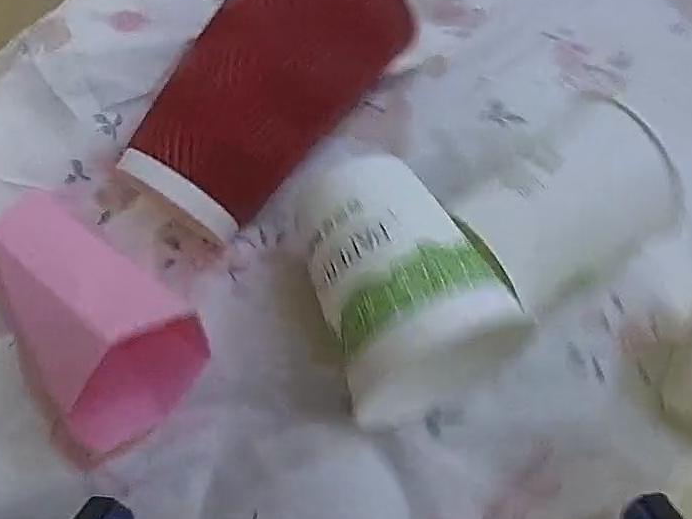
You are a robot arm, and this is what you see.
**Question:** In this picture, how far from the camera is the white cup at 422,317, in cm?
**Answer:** 18.8

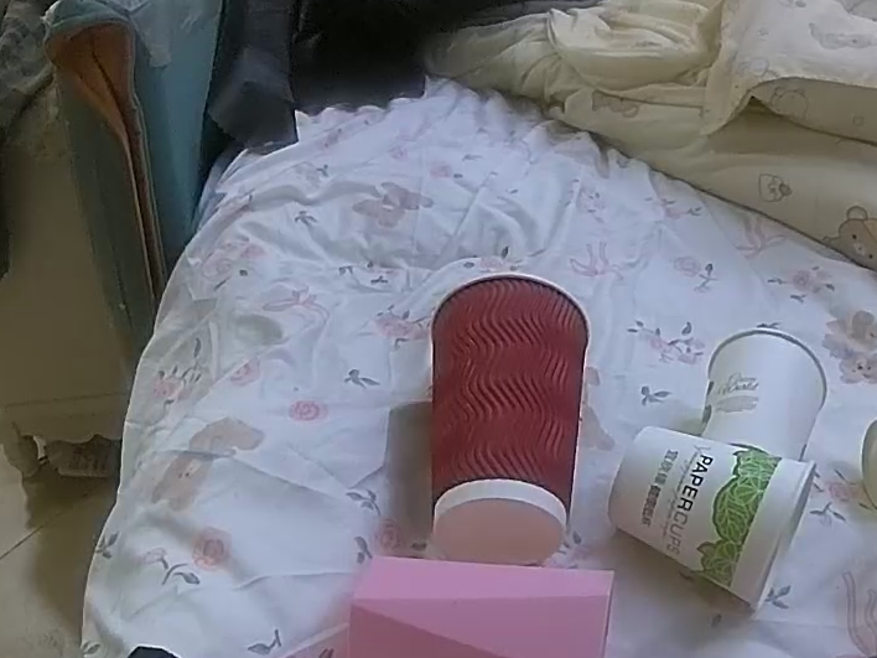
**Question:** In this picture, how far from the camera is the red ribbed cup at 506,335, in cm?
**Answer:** 36.9

